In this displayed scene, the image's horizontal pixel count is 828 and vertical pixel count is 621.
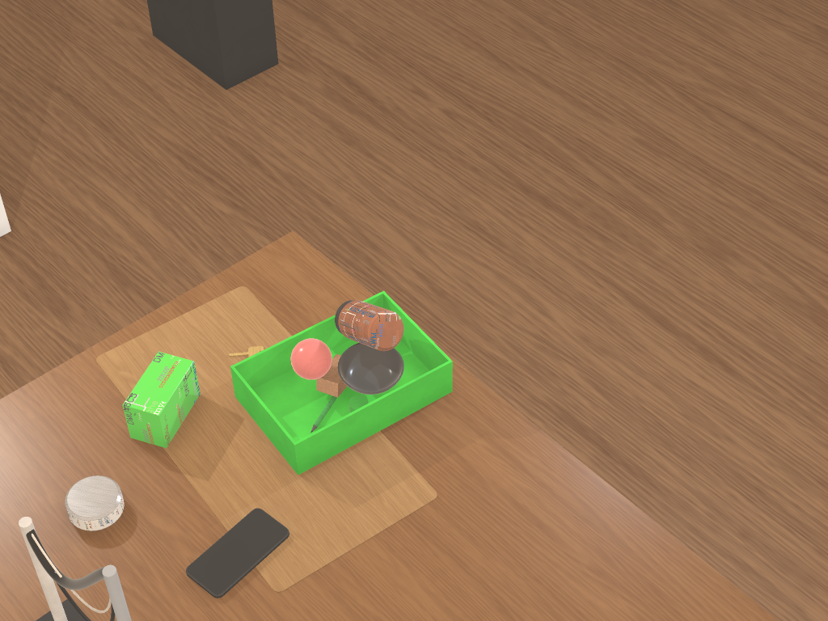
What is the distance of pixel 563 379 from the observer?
3155 mm

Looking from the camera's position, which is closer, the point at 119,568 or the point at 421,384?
the point at 119,568

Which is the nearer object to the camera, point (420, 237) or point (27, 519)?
point (27, 519)

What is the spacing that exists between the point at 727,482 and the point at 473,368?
2.079 feet

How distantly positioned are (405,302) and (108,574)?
73.00 inches

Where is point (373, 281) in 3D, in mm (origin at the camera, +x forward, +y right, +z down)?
(3389, -99, -71)

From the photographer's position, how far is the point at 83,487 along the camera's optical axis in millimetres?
2095

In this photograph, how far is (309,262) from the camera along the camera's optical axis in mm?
2492

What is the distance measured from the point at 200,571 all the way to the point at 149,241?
64.15 inches

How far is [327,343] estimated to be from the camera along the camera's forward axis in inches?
91.26

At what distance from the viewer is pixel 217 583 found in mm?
2002

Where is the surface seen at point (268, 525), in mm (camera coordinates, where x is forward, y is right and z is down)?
(2072, -222, 327)

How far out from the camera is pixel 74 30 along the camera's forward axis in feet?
13.696

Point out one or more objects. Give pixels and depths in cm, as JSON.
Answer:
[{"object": "phone", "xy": [237, 552], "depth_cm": 203.9}, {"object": "can", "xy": [95, 503], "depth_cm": 207.4}]

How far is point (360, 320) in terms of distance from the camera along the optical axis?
7.199 feet

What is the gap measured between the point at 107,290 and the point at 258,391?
4.038 ft

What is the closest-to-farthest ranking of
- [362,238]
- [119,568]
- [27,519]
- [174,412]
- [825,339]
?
[27,519] < [119,568] < [174,412] < [825,339] < [362,238]

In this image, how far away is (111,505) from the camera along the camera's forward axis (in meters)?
2.070
